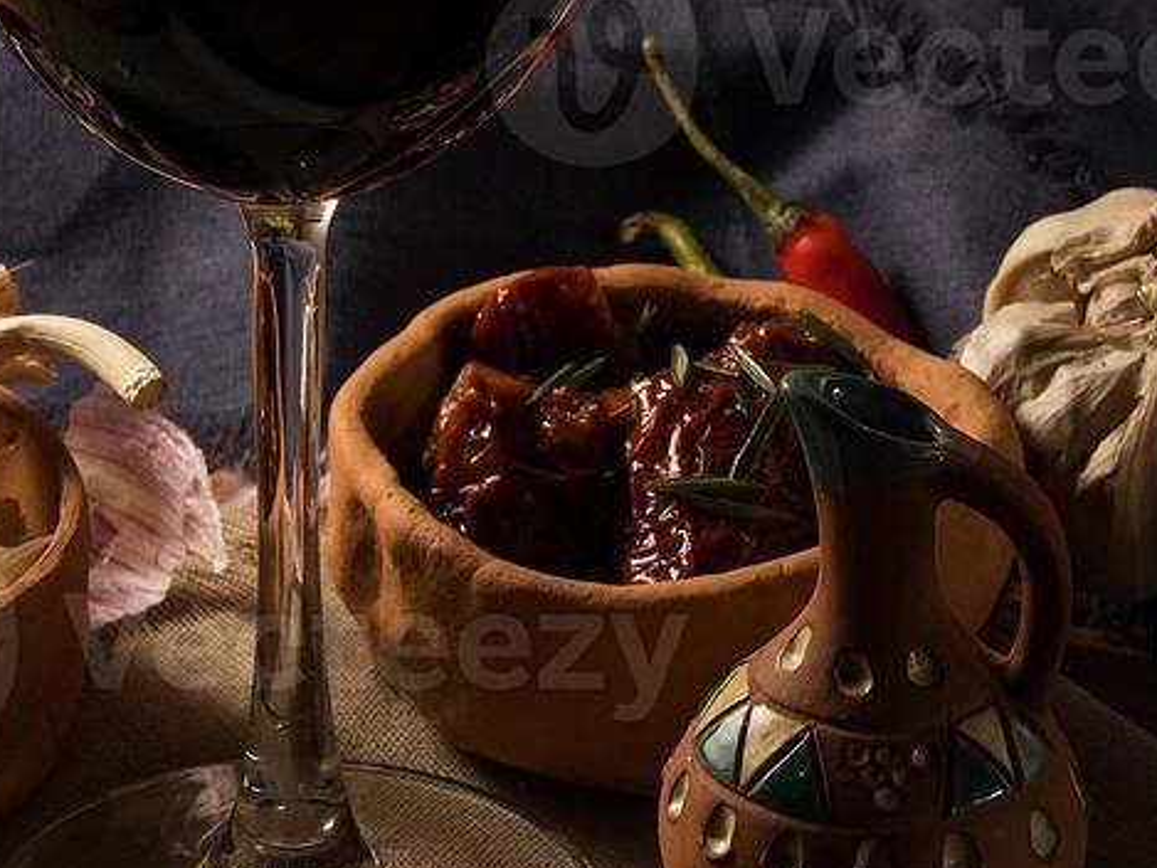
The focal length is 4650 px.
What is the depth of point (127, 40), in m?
0.52
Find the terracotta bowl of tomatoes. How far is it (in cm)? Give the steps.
Position in the image: (598, 506)
Edges: (341, 590), (983, 383)
Apparent size = √((983 - 341)² + (590 - 383)²) = 675 px
Real size ≈ 8.4 cm
Depth = focal length · real size / apparent size = 4650 · 8.4 / 675 = 57.9 cm
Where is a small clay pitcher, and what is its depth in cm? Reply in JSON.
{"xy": [886, 753], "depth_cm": 52.6}
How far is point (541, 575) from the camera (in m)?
0.56
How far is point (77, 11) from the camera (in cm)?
51.6
